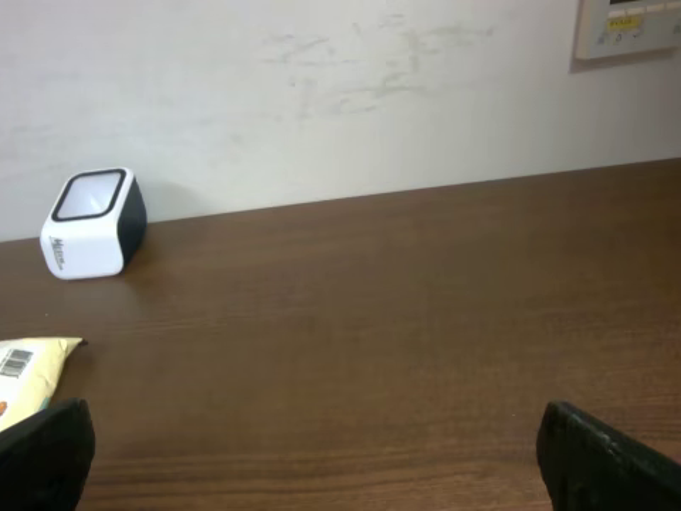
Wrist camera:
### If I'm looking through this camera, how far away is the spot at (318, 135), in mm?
584 millimetres.

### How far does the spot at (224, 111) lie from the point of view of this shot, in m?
0.562 metres, roughly.

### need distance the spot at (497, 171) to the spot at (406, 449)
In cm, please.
roughly 44.3 centimetres

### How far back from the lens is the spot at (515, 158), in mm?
Estimated at 616 millimetres.

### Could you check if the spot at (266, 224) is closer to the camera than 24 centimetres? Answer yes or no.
No.

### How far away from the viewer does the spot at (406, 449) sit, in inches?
Its depth is about 11.2 inches.

